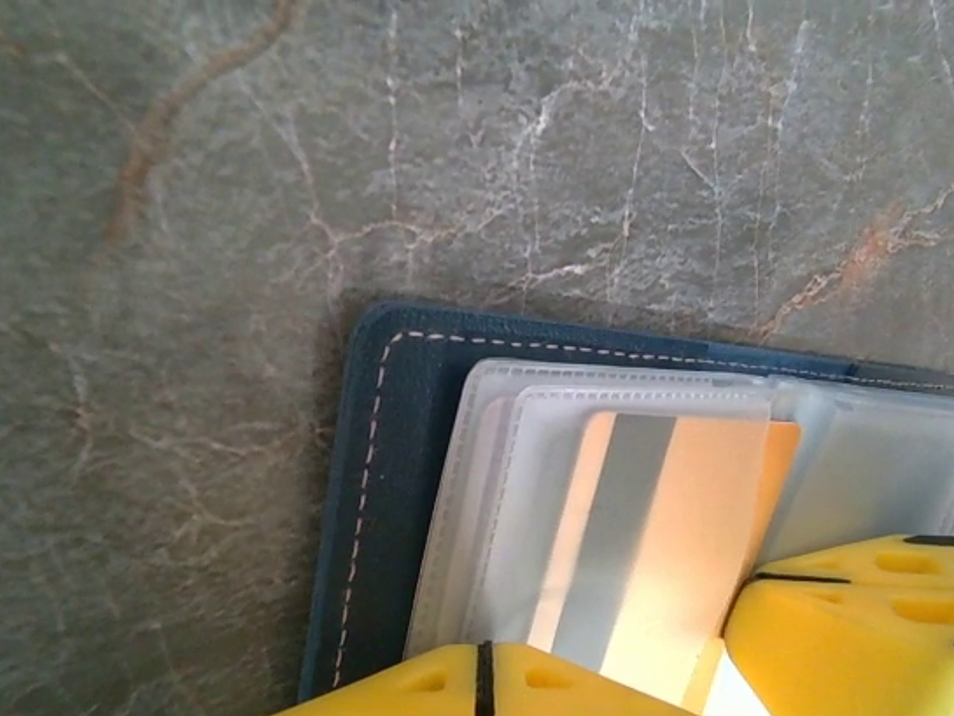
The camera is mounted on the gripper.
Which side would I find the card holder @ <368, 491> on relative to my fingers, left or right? Left.
